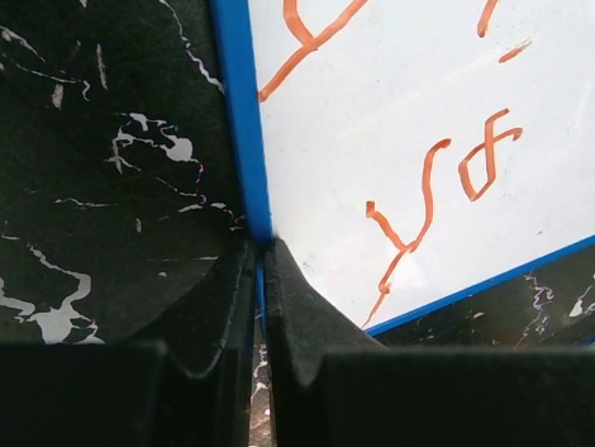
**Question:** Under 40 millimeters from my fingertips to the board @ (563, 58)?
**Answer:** Nope

